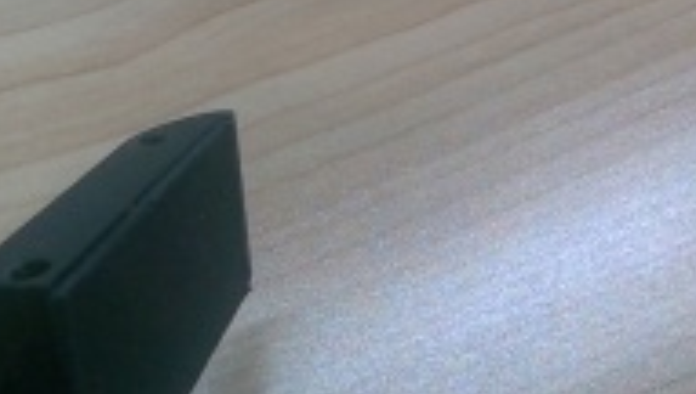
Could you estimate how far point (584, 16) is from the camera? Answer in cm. 16 cm.
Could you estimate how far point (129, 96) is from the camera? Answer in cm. 15 cm.
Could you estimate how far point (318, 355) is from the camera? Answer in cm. 12 cm.
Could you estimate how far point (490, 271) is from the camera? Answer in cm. 13 cm.
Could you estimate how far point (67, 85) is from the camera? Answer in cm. 15 cm.
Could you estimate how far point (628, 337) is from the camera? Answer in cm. 12 cm.
